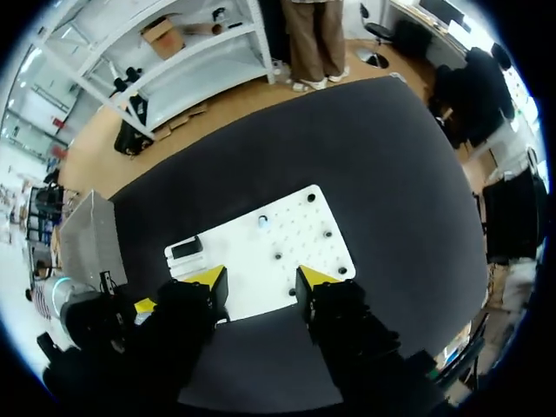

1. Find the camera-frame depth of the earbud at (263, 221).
27.6 centimeters
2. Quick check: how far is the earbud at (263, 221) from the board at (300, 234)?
5.8 centimeters
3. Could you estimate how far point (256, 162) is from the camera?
31.5 centimeters
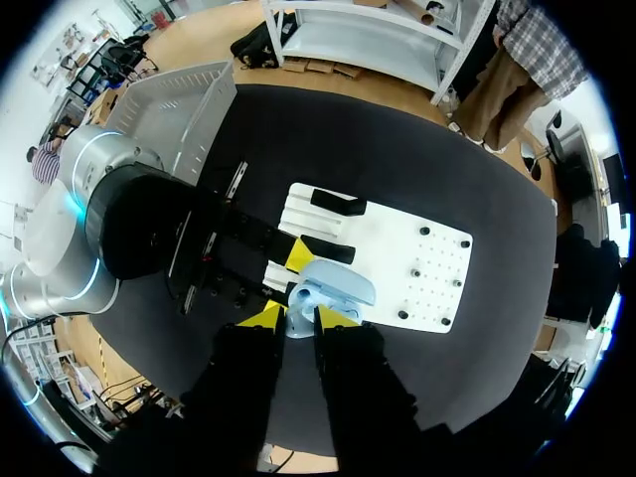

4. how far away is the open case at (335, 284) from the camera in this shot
11.7 centimeters
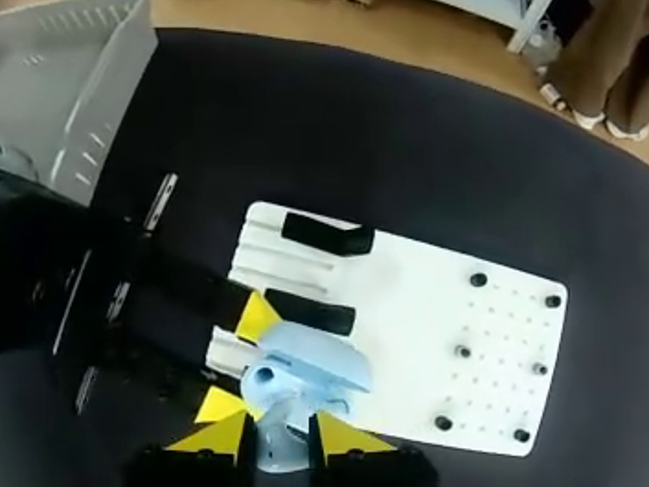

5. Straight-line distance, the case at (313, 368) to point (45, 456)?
33.3 centimeters
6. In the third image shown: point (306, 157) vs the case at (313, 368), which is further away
point (306, 157)
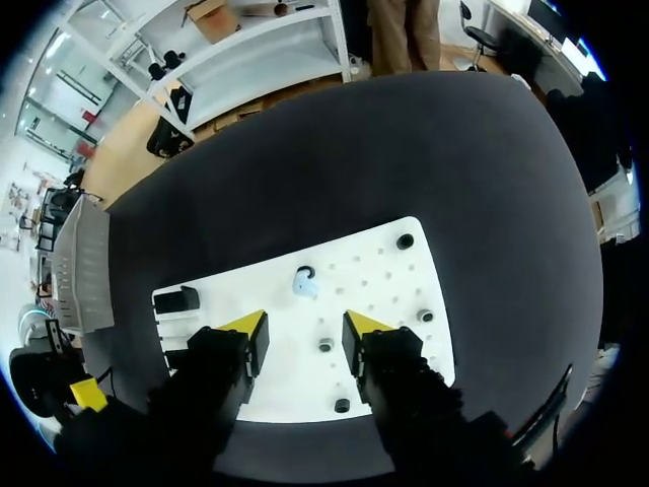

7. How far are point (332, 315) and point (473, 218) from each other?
15.5 centimeters
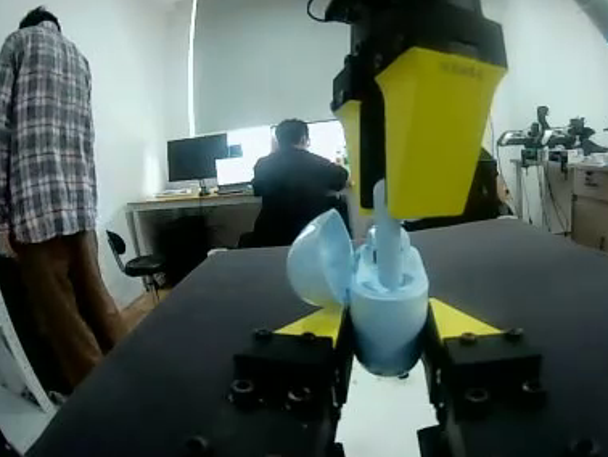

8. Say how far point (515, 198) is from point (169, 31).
339.1 centimeters
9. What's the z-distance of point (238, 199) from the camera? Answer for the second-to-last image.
20.7 centimeters
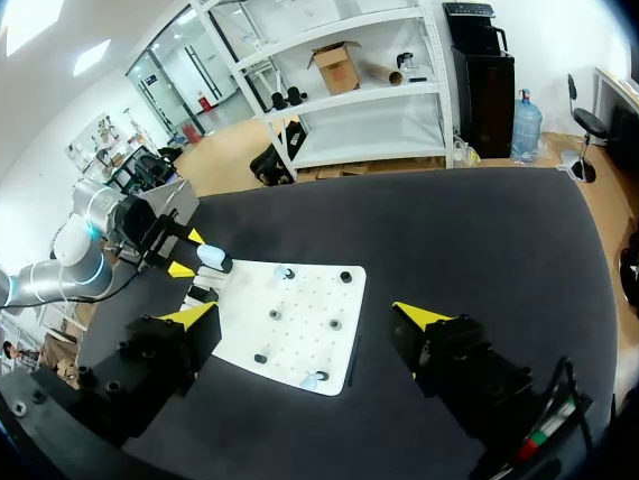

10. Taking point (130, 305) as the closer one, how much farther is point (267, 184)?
143.9 centimeters
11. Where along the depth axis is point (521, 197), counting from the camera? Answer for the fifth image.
222.3 centimeters
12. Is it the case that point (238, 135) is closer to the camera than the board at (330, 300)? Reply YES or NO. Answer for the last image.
NO
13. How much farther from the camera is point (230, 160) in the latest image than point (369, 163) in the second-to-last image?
243.3 centimeters
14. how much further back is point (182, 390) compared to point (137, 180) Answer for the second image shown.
18.6 centimeters
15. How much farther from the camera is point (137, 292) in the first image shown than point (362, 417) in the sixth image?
10.5 centimeters
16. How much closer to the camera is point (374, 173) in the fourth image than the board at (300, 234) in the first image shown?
8.7 centimeters
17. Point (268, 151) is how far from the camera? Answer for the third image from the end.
21.3 centimeters
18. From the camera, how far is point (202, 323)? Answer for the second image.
27.9 centimeters
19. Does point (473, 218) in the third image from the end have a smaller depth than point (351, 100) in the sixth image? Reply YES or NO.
YES
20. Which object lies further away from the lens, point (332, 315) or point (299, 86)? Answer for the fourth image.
point (299, 86)
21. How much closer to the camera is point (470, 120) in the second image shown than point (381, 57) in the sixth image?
34.6 centimeters
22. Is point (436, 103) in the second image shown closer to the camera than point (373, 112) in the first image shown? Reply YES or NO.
NO
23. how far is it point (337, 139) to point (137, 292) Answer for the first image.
51.8 centimeters
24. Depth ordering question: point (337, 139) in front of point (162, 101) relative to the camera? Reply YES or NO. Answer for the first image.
YES
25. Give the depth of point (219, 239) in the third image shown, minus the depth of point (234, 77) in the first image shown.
-83.1 centimeters
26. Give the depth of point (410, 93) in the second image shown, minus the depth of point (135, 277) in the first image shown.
78.0 centimeters
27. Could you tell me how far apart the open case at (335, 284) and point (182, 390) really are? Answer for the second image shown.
41.0 centimeters
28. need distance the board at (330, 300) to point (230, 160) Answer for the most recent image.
268.1 centimeters
